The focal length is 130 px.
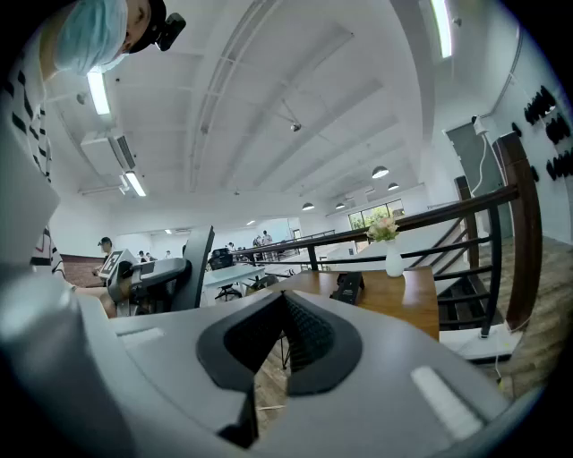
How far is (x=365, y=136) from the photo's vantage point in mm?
3615

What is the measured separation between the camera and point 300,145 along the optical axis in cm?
398.9

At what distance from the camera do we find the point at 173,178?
3.933 meters

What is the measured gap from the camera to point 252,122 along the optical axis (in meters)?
2.935

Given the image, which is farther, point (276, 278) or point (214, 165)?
point (214, 165)

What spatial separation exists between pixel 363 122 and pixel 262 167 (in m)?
3.719

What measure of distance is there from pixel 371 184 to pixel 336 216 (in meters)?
2.519

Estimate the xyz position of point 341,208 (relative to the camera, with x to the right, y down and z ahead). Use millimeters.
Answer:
(3068, -977, 6797)

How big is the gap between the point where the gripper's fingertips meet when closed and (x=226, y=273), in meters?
2.649

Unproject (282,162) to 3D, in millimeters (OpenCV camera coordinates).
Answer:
(-31, -2371, 4664)

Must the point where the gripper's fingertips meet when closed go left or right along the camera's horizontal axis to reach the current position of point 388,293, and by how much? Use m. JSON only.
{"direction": "right", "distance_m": 0.557}

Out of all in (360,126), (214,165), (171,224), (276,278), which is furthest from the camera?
(171,224)

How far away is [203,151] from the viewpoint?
3.182 meters

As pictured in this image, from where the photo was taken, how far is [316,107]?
270.9cm

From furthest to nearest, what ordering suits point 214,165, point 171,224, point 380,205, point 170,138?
point 380,205 → point 171,224 → point 214,165 → point 170,138

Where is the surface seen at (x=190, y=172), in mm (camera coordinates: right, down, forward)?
(-3117, -1854, 3856)

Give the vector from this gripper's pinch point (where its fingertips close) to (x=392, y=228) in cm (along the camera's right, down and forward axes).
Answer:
(66.4, -4.6, 58.3)

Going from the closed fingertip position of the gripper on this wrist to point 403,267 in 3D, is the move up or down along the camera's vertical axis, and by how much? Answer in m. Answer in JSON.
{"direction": "down", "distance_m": 0.202}

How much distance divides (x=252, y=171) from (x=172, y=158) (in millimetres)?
2807

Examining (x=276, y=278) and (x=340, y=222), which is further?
(x=340, y=222)

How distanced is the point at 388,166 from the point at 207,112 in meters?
6.908

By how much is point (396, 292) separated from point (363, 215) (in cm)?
674.5

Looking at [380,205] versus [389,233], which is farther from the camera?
[380,205]

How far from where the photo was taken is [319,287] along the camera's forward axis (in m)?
0.929

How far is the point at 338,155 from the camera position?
14.659 ft

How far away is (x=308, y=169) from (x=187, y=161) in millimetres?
4400

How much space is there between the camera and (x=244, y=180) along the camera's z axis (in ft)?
17.726
